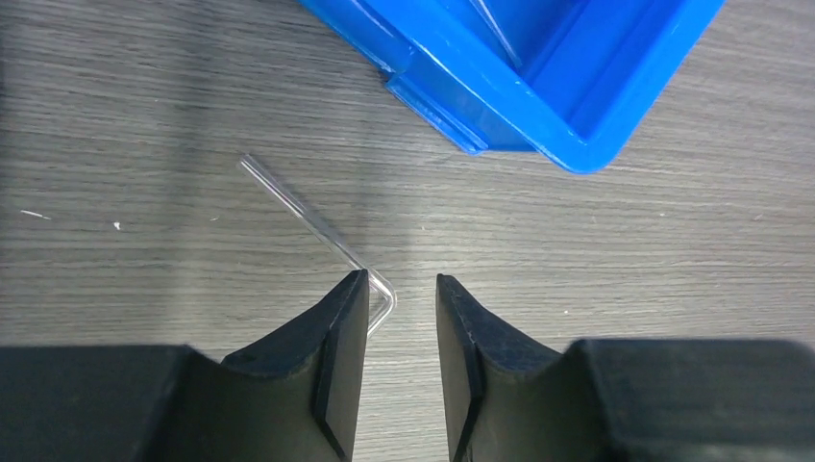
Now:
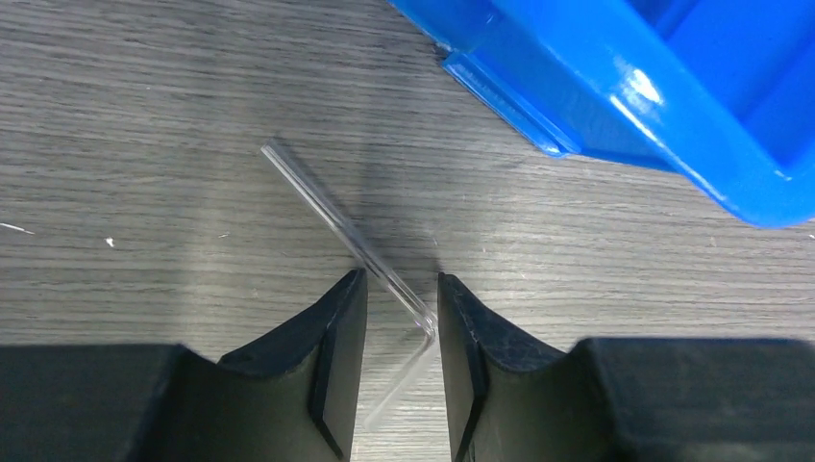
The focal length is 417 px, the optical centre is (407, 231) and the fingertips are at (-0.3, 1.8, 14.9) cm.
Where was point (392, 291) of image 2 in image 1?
[350, 263]
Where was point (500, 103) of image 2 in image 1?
[429, 114]
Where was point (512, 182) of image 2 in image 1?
[442, 174]
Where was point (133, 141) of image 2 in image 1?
[141, 142]
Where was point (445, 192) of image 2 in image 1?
[391, 182]
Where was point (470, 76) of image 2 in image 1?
[406, 94]
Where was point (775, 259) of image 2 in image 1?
[639, 232]
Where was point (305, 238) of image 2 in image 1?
[280, 220]
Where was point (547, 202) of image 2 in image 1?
[469, 190]
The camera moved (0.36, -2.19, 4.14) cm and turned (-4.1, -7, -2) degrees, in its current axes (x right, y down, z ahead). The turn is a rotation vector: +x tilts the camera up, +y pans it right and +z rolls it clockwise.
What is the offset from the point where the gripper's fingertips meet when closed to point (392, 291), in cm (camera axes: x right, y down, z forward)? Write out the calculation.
Same point in image 1: (350, 263)
Lens distortion: small
With the camera's turn undone = (350, 263) rotated by (4.1, 7, 2) degrees = (401, 232)
Shift in y = 232 - 291 = -59 px
Pixels from centre = 232 - 231 = 1 px
Depth = (focal length * move down - pixels from centre * move ahead) / shift = (417 * (-2.19) - 1 * 4.14) / (-59) = (-913.23 - 4.14) / (-59) = -917.37 / (-59) = 15.5 cm
Right of the camera = (x - centre x) * depth / focal length = (392 - 407) * 15.5 / 417 = -0.6 cm
Down from the camera = (y - centre y) * depth / focal length = (291 - 231) * 15.5 / 417 = 2.2 cm
Offset = (right, down, depth) - fingertips = (-0.6, 2.2, 15.5) - (-0.3, 1.8, 14.9) = (-0.3, 0.4, 0.6) cm
Would the fingertips close on that exact spot? yes
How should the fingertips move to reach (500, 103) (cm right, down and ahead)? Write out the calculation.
Same point in image 1: (429, 114)
Lens distortion: small
With the camera's turn undone = (429, 114) rotated by (4.1, 7, 2) degrees = (487, 81)
Shift in y = 81 - 103 = -22 px
Pixels from centre = 81 - 231 = -150 px
Depth = (focal length * move down - pixels from centre * move ahead) / shift = (417 * (-2.19) - (-150) * 4.14) / (-22) = (-913.23 - (-621)) / (-22) = -292.23 / (-22) = 13.3 cm
Right of the camera = (x - centre x) * depth / focal length = (500 - 407) * 13.3 / 417 = 3.0 cm
Down from the camera = (y - centre y) * depth / focal length = (103 - 231) * 13.3 / 417 = -4.1 cm
Offset = (right, down, depth) - fingertips = (3.0, -4.1, 13.3) - (-0.3, 1.8, 14.9) = (3.3, -5.9, -1.6) cm
Would the fingertips close on that exact spot? no
